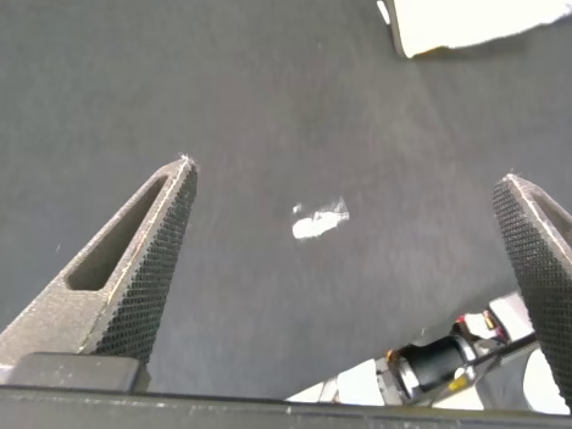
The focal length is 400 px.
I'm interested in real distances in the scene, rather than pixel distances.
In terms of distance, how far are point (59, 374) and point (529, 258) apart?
0.104m

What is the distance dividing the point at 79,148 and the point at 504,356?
47.9 cm

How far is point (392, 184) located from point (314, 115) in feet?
0.358

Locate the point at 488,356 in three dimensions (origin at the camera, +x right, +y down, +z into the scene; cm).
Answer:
(20.7, 14.5, 39.2)

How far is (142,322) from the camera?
8.8 cm

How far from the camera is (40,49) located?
40.9 cm

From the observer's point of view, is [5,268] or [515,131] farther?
[515,131]

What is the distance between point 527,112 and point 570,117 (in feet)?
0.170

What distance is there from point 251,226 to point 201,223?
4.9 centimetres

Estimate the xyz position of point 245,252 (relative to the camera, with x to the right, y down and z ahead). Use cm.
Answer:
(-3.9, 3.8, 39.1)

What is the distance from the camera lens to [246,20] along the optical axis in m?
0.423

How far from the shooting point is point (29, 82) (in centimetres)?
40.3

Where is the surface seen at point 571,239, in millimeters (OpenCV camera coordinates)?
(68, 6, 91)

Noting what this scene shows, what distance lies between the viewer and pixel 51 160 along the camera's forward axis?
1.291ft

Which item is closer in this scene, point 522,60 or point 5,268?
point 5,268

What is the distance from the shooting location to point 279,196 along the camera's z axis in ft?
1.311

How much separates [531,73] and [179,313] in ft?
1.511

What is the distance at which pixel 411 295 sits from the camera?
392 mm

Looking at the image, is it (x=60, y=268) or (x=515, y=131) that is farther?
(x=515, y=131)

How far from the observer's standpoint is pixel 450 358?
15.26 inches

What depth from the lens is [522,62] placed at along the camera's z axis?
0.434 m
